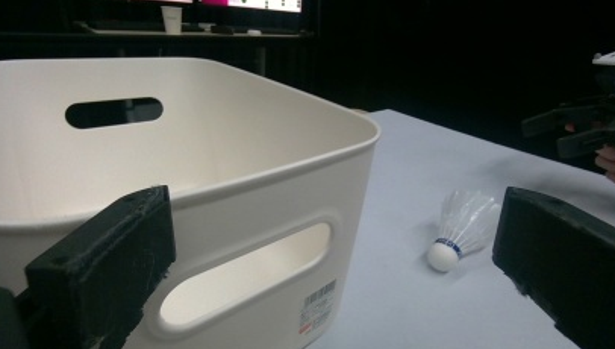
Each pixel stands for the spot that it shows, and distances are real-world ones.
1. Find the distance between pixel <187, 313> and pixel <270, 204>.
Around 16.5 centimeters.
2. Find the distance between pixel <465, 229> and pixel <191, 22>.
Around 173.6 centimeters.
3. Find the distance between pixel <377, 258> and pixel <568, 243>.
Around 25.3 centimeters.
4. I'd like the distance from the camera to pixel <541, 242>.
7.4 centimeters.
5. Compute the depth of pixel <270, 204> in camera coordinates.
12.8 centimeters.
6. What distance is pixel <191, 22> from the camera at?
Somewhere near 164.7 centimeters.
